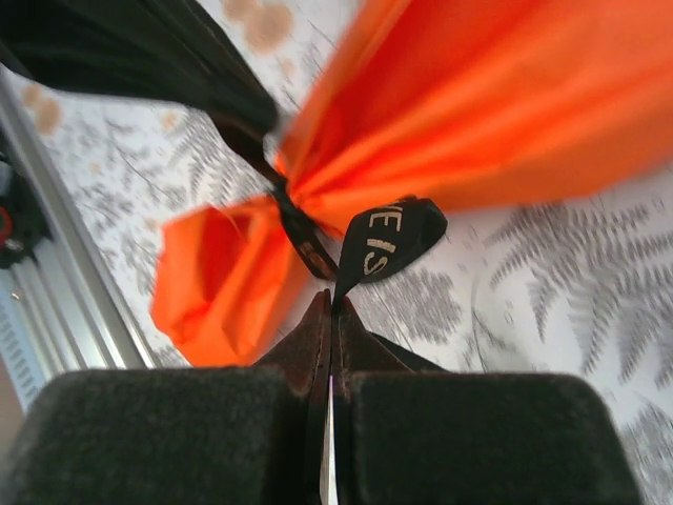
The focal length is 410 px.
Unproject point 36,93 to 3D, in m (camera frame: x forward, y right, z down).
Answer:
(0.445, -0.329, -0.171)

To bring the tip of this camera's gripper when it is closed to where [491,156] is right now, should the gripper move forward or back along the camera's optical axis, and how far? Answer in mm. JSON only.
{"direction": "forward", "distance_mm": 56}

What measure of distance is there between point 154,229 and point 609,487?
388 mm

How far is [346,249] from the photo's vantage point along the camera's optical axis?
4.99 inches

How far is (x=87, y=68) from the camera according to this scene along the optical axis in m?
0.153

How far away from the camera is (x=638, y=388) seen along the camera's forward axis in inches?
9.32

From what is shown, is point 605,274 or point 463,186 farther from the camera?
point 605,274

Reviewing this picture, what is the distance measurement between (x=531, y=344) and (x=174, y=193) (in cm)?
30.8

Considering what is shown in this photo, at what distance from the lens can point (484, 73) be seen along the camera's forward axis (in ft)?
0.655

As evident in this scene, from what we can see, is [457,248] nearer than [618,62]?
No

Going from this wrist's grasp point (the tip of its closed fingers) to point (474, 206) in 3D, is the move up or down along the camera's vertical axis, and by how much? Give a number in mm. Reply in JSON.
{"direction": "up", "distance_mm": 43}

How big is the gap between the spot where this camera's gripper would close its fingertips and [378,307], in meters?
0.149

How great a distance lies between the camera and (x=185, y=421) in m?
0.032

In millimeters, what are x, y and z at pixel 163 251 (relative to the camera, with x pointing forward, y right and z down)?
(265, -113, 1)

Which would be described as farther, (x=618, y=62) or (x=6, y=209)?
(x=6, y=209)

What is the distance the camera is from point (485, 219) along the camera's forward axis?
0.275m

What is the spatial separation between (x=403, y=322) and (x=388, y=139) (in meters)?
0.127

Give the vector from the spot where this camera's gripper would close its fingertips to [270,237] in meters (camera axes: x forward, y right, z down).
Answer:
(0.118, -0.042, -0.028)

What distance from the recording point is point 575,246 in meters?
0.255

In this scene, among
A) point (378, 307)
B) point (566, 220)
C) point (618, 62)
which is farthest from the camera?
point (378, 307)

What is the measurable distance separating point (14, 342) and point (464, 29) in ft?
1.607

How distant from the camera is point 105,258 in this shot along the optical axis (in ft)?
1.267

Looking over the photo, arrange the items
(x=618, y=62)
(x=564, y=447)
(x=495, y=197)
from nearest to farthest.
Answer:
(x=564, y=447), (x=618, y=62), (x=495, y=197)

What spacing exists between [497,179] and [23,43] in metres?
0.198

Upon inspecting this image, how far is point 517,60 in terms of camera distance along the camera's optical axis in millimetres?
191

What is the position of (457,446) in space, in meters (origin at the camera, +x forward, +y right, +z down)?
(0.031, 0.009, 0.015)
